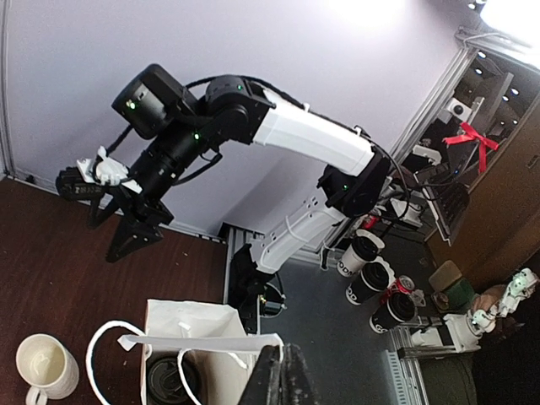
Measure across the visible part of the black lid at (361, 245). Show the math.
True size ≈ 8.5 cm
Endpoints: (354, 238), (375, 258)
Size in the image = √((375 - 354)² + (258 - 238)²) = 29 px
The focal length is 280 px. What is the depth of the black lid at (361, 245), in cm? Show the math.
Distance from the camera = focal length · true size / size in the image = 280 · 8.5 / 29 = 82.1 cm
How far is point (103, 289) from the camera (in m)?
0.51
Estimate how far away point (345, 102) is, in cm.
56.4
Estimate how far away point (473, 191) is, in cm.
242.4
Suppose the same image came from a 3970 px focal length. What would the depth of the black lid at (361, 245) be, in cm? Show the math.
Distance from the camera = focal length · true size / size in the image = 3970 · 8.5 / 29 = 1163.6 cm
